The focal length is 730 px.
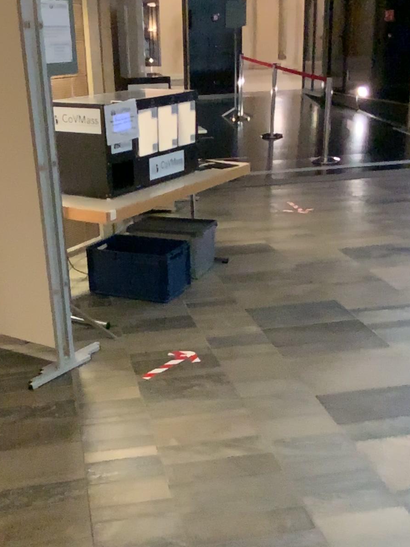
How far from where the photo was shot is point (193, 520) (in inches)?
98.5

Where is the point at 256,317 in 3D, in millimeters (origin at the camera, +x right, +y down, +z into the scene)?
(306, 262, 4385)

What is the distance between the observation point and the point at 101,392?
346cm

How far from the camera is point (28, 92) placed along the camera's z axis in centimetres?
326

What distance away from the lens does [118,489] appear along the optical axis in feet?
8.83

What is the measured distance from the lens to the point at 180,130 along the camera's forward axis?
4.88 m

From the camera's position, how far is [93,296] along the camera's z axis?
4800 mm

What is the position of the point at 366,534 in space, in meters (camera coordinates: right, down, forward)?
(0.54, 0.87, 2.41)

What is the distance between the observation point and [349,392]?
11.2 feet

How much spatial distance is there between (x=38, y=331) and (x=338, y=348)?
158 cm

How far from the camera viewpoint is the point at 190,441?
3022mm

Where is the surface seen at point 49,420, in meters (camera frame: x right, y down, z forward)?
(-0.70, 0.66, 3.21)

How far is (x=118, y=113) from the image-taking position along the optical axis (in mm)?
4330
